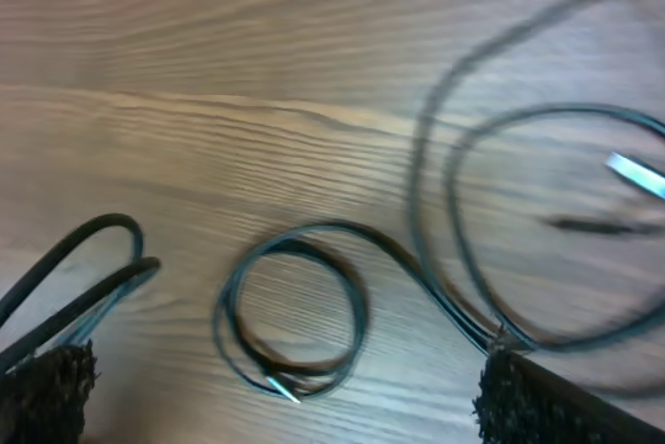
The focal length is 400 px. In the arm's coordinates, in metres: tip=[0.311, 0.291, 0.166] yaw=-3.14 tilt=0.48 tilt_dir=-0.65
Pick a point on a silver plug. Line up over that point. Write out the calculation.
Silver plug: at (645, 176)
Going straight down, the gripper lands at: (397, 239)
Gap right in the image ≈ 0.121 m
Gap up in the image ≈ 0.042 m
Image right, in the arm's axes = (cos(yaw), sin(yaw)) = (cos(-3.14), sin(-3.14)) = (-1.000, -0.002)
Image up, in the arm's axes = (-sin(yaw), cos(yaw)) = (0.002, -1.000)
Move = gap right · image right + gap up · image up = 0.121 · (-1.000, -0.002) + 0.042 · (0.002, -1.000) = (-0.121, -0.042) m
Goal = tip + move = (0.311, 0.291) + (-0.121, -0.042) = (0.190, 0.249) m
Distance to move = √((-0.121)² + (-0.042)²) = 0.128 m
Lined up before the move (within 0.02 m)? 0.128 ≥ 0.02, so no
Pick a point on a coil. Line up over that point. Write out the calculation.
Coil: at (292, 308)
Going straight down, the gripper lands at: (397, 239)
Gap right in the image ≈ -0.073 m
Gap up in the image ≈ -0.058 m
Image right, in the arm's axes = (cos(yaw), sin(yaw)) = (cos(-3.14), sin(-3.14)) = (-1.000, -0.002)
Image up, in the arm's axes = (-sin(yaw), cos(yaw)) = (0.002, -1.000)
Move = gap right · image right + gap up · image up = -0.073 · (-1.000, -0.002) + (-0.058) · (0.002, -1.000) = (0.073, 0.058) m
Goal = tip + move = (0.311, 0.291) + (0.073, 0.058) = (0.384, 0.349) m
Distance to move = √(0.073² + 0.058²) = 0.093 m
Lined up before the move (within 0.02 m)? 0.093 ≥ 0.02, so no
